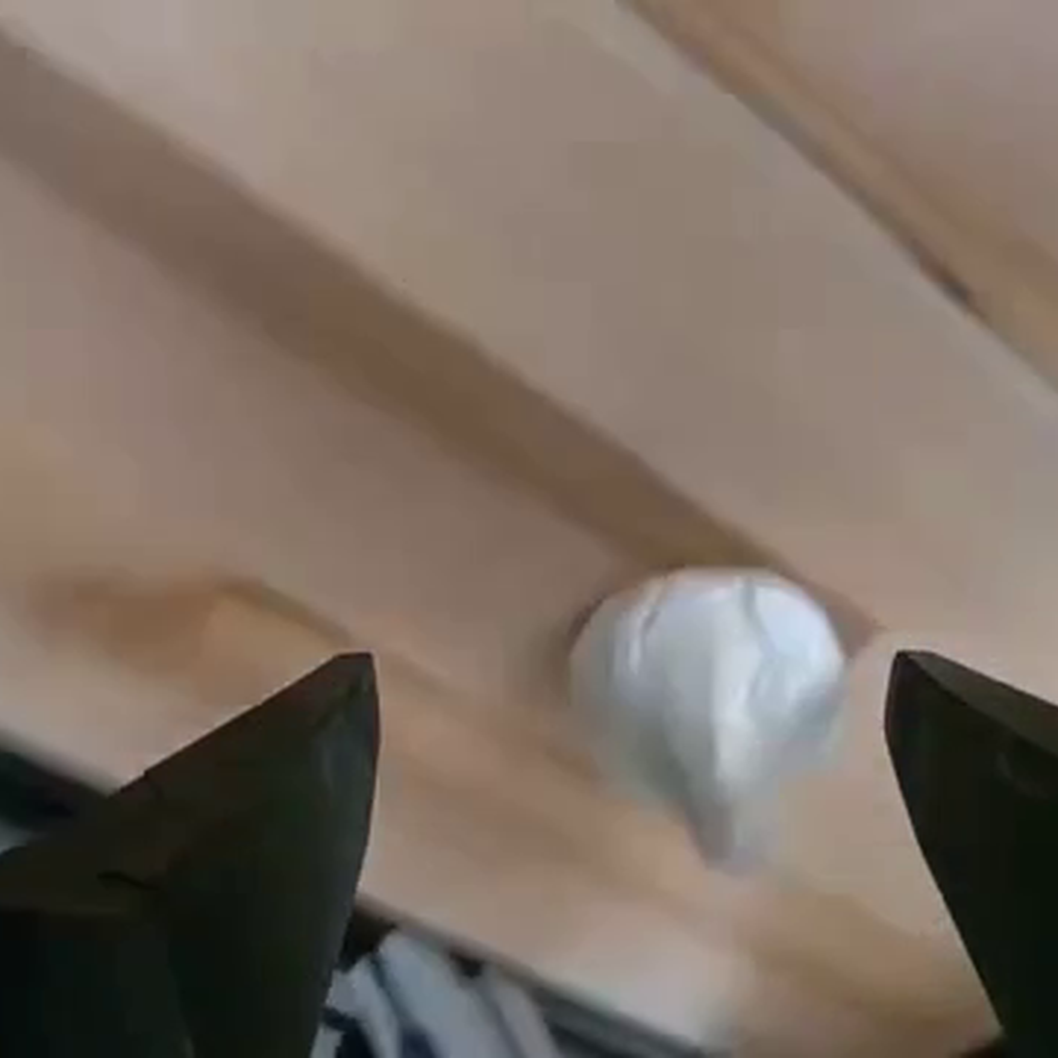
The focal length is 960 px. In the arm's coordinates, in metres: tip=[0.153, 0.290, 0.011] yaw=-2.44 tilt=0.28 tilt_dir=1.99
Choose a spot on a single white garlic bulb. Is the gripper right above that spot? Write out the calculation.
Single white garlic bulb: pixel (712, 697)
Spot straight below the gripper: (654, 692)
Error right in the picture ≈ 0.006 m
Error up in the picture ≈ 0.002 m
Picture right, in the arm's axes = (cos(yaw), sin(yaw)) = (cos(-2.44), sin(-2.44)) = (-0.764, -0.645)
Picture up, in the arm's axes = (-sin(yaw), cos(yaw)) = (0.645, -0.764)
Move = error right × picture right + error up × picture up = 0.006 × (-0.764, -0.645) + 0.002 × (0.645, -0.764) = (-0.003, -0.005) m
Goal = tip + move = (0.153, 0.290) + (-0.003, -0.005) = (0.150, 0.285) m
Length of the move = √((-0.003)² + (-0.005)²) = 0.006 m
Lined up (within 0.02 m)? 0.006 < 0.02, so yes
